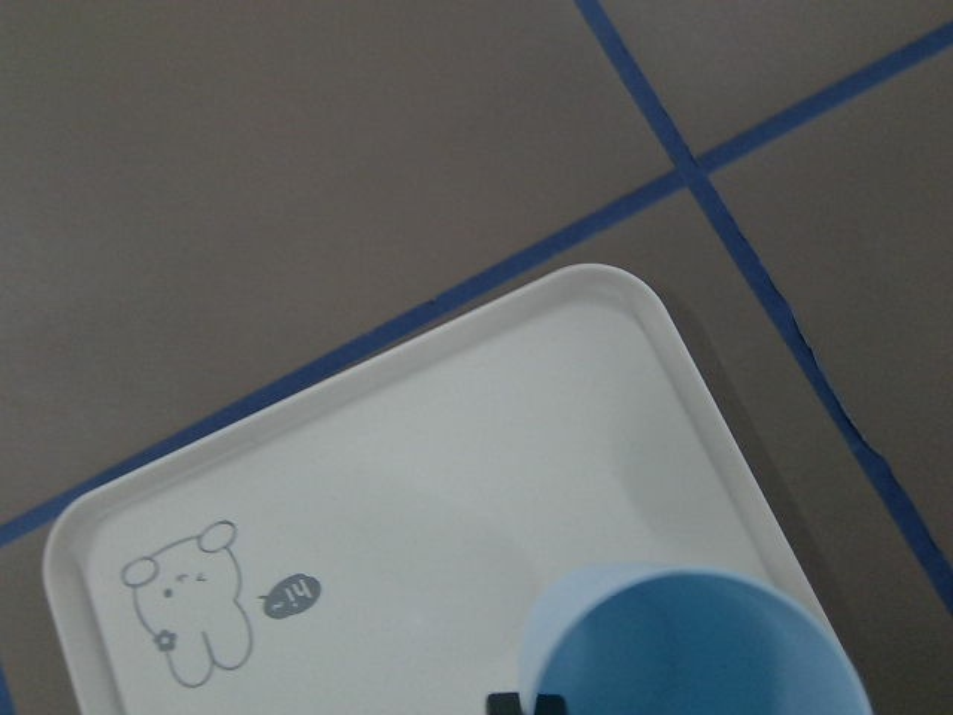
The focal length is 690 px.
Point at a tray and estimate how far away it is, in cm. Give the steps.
Location: (374, 478)
Opposite edges: (51, 611), (733, 438)
Apparent size = √((733 − 51)² + (611 − 438)²) = 704 px
Physical size ≈ 31.6 cm
Distance = focal length × physical size / apparent size = 690 × 31.6 / 704 = 31.0 cm
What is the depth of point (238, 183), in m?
0.352
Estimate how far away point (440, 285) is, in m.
0.327
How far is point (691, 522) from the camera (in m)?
0.291
